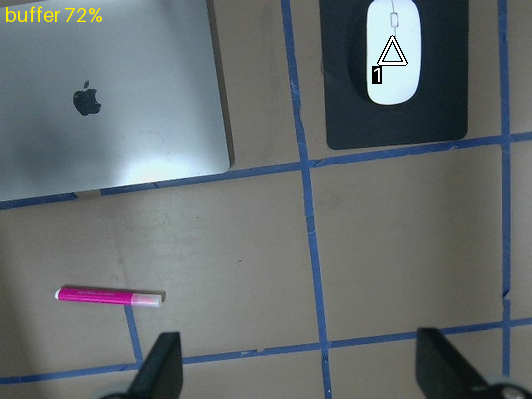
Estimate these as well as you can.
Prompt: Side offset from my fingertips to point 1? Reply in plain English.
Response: Taken left-right from the claw, point 1 is located 12.3 cm right.

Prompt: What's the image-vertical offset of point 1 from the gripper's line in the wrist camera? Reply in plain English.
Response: The TCP, moving up or down in the tool frame to center on point 1, needs to go 19.6 cm up.

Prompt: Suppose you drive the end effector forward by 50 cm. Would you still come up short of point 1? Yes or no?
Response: no

